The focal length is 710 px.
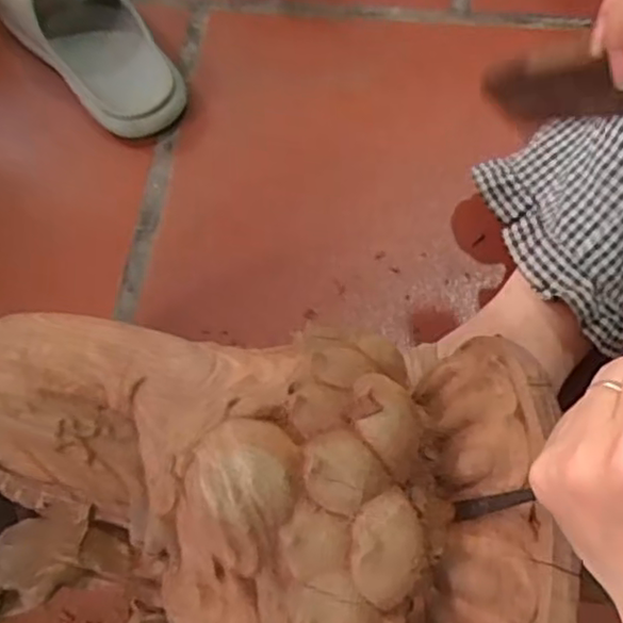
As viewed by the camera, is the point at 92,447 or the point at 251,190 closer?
the point at 92,447

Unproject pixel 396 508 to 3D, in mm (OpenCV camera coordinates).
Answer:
(35, 80, 285)

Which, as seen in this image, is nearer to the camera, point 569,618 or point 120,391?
point 569,618

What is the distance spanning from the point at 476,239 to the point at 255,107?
9.27 inches

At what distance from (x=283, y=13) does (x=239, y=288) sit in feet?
0.969

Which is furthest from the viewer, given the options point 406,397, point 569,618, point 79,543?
point 79,543

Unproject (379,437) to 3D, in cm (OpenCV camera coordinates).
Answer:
(2.9, 5.3, 29.7)

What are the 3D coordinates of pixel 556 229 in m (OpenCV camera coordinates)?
(0.170, -0.057, 0.482)

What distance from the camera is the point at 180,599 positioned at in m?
0.356

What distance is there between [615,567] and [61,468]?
26.9 cm

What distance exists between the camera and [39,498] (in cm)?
38.2

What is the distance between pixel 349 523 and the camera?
0.918 ft

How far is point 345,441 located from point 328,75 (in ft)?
1.518

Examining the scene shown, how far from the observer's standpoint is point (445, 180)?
0.605 meters

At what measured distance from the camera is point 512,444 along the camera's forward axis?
30.8cm

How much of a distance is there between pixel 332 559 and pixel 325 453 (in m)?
0.041

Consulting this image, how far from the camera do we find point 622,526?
203 mm

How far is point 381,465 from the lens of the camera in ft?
0.960

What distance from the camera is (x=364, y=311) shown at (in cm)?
56.2

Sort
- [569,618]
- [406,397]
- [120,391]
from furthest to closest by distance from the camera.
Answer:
[120,391]
[406,397]
[569,618]

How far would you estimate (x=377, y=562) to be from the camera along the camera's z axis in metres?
0.272

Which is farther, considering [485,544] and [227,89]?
[227,89]
